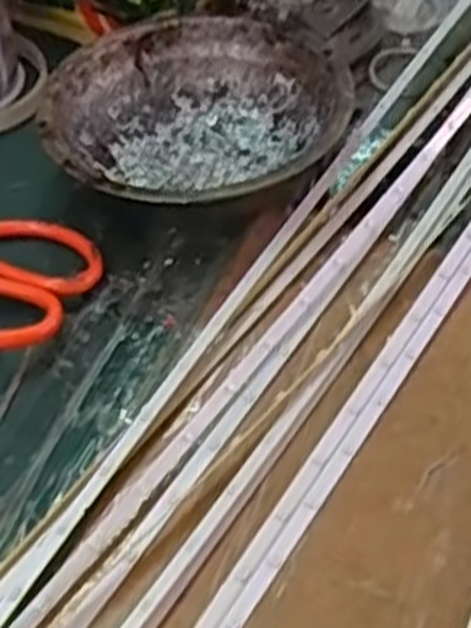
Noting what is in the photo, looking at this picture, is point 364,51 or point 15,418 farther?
point 364,51

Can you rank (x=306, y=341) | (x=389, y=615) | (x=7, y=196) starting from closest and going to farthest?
1. (x=389, y=615)
2. (x=306, y=341)
3. (x=7, y=196)

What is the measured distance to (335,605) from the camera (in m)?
0.296

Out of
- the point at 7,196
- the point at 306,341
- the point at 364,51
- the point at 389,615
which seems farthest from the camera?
the point at 364,51

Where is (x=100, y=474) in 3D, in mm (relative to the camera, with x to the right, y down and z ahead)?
(-44, 53, 318)

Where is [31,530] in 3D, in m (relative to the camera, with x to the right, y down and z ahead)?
(-0.067, 0.070, 0.315)

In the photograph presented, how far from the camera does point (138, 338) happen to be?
0.377m

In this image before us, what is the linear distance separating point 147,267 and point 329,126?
92mm

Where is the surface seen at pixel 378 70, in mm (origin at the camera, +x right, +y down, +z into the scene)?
(70, -120, 508)

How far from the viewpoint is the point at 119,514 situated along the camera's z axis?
31.2 centimetres

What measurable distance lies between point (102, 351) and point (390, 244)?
12.9cm

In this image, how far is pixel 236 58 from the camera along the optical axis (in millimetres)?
466

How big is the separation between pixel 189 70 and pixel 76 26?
0.091 meters

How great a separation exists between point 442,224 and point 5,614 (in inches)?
9.41

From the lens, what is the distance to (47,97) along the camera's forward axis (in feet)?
1.399

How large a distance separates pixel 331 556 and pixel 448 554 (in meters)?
0.037

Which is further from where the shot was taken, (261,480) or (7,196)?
(7,196)

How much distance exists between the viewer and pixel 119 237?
0.421 m

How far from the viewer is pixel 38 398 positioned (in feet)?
1.159

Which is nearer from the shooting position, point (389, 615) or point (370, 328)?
point (389, 615)

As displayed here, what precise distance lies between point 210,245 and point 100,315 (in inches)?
2.24

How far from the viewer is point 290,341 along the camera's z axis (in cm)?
37.2

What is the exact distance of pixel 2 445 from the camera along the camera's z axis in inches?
13.34
